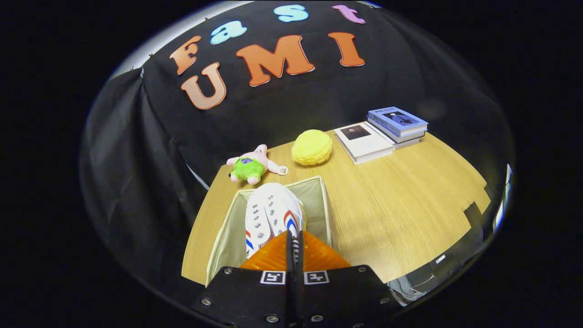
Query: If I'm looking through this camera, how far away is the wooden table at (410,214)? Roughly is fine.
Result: 27 cm
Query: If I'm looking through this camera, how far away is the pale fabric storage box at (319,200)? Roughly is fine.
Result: 30 cm
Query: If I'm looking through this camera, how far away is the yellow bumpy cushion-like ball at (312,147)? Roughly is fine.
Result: 50 cm
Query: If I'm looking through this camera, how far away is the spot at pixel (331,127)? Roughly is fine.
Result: 82 cm
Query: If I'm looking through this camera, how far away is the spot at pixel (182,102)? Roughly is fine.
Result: 65 cm
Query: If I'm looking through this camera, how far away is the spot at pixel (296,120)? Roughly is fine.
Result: 79 cm
